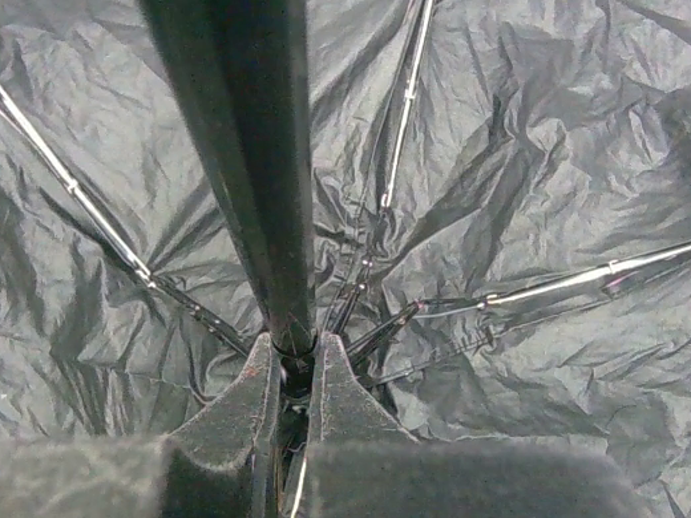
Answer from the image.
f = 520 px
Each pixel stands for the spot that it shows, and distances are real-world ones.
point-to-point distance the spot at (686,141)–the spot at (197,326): 10.6 inches
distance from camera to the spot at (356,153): 10.7 inches
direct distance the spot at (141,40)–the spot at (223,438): 10.7 inches
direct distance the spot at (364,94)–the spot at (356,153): 1.3 inches
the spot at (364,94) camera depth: 11.0 inches
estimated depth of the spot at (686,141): 11.0 inches
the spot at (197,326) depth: 9.9 inches
